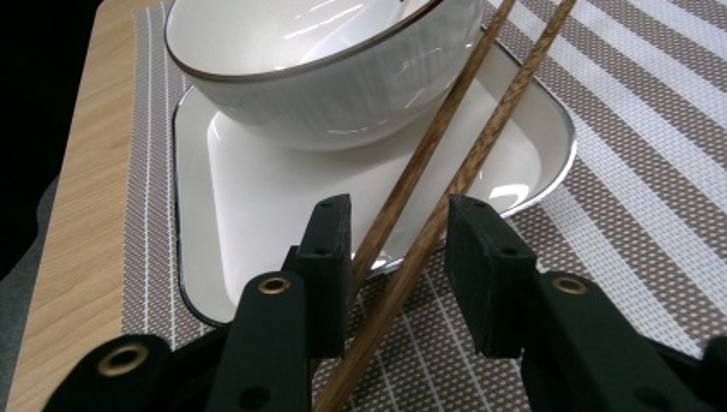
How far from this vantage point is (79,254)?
0.19 meters

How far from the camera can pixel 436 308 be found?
0.13 m

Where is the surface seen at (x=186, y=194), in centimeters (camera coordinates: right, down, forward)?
(-7.9, -0.5, 16.6)

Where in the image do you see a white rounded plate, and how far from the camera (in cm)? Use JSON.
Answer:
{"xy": [283, 206], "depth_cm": 16.4}

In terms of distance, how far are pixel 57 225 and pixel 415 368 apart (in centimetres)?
21.1

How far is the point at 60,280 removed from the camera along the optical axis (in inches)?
7.21

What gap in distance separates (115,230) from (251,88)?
13.8cm

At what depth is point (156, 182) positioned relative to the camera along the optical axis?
0.657ft

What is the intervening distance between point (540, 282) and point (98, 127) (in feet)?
0.93

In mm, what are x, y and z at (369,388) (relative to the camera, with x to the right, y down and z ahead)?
(2, 59, 119)

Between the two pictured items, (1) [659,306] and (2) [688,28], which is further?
(2) [688,28]

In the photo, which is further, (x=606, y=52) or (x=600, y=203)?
(x=606, y=52)

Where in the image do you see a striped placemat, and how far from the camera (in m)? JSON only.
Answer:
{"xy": [650, 213], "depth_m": 0.122}

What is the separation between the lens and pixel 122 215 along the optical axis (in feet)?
0.64

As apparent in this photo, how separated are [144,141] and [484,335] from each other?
224mm

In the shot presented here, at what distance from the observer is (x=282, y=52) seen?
0.557 ft

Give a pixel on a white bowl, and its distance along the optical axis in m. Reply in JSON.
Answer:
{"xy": [326, 69], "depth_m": 0.097}

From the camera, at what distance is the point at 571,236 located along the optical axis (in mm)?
126

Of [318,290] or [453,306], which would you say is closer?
[318,290]

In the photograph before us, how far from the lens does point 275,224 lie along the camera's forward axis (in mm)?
160
